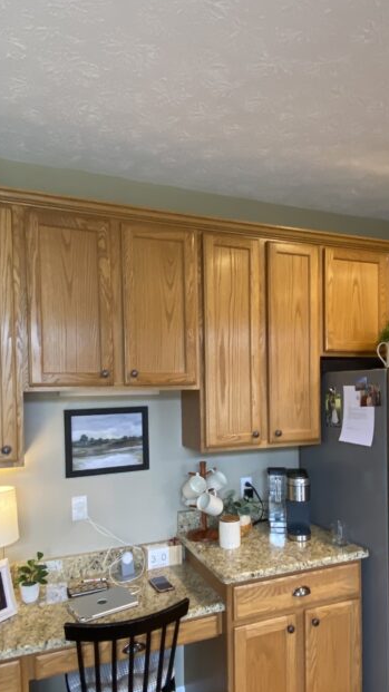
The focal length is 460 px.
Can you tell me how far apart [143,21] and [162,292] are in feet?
3.24

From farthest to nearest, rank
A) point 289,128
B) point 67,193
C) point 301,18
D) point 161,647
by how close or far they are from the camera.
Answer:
1. point 67,193
2. point 289,128
3. point 161,647
4. point 301,18

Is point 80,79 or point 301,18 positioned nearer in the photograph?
point 301,18

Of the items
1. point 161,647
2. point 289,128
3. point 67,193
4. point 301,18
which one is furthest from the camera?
point 67,193

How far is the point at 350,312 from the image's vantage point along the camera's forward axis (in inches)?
98.8

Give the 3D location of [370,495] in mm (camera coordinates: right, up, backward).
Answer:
(835, -713, -2048)

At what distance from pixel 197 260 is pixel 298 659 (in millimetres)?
1905

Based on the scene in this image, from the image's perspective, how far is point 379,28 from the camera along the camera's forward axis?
145cm

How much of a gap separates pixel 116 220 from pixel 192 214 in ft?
1.29

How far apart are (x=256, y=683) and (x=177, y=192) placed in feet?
7.96

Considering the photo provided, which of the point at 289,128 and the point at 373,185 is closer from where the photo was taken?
the point at 289,128

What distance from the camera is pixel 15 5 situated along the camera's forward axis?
4.65ft

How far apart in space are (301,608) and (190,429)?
3.28 ft

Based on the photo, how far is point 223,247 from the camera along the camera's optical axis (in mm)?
2300

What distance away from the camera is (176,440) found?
96.5 inches

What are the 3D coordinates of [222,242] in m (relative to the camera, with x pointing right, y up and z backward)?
(0.14, 0.48, -2.30)

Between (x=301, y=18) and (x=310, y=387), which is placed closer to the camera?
(x=301, y=18)

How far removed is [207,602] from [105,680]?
52cm

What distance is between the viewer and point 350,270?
2528mm

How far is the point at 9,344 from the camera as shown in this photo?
75.5 inches

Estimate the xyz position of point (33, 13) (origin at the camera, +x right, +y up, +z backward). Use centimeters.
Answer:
(-44, 91, -144)

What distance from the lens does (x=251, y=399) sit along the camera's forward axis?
7.47 feet

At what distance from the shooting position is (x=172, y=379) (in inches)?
84.1
